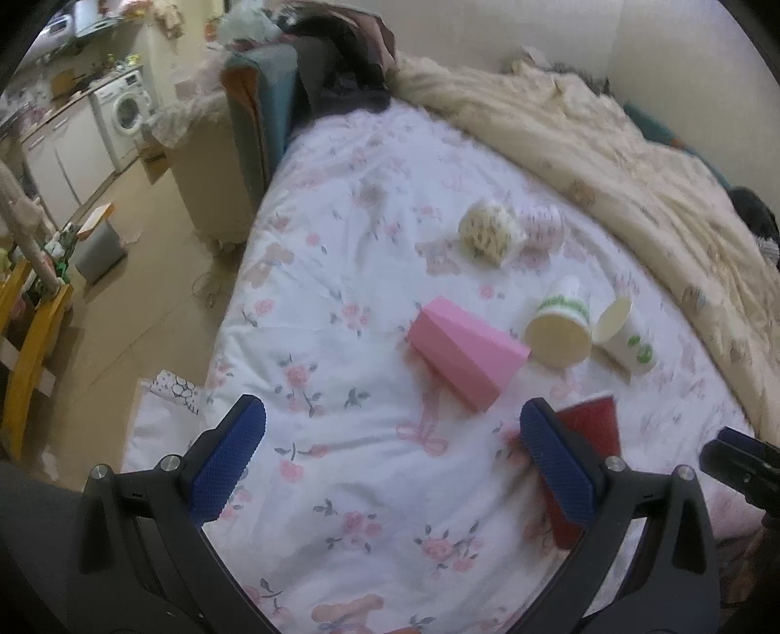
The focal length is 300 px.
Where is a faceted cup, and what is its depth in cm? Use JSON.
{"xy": [466, 351], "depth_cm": 22.7}
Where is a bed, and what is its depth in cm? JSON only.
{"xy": [371, 488], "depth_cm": 19.8}
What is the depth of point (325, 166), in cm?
42.8
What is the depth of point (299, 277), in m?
0.30
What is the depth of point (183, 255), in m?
0.97
